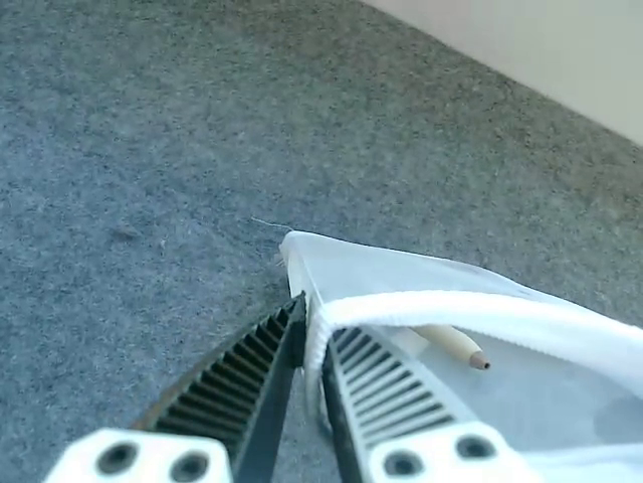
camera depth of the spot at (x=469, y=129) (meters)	0.442
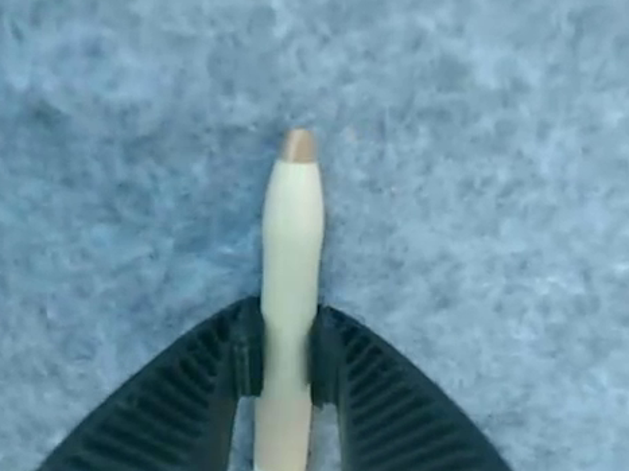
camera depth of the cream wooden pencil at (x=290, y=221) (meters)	0.107
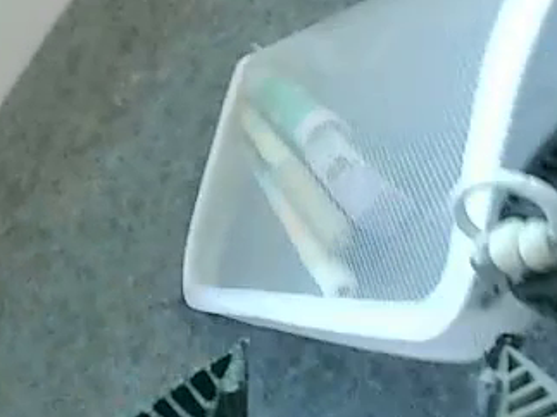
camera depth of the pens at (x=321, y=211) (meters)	0.282
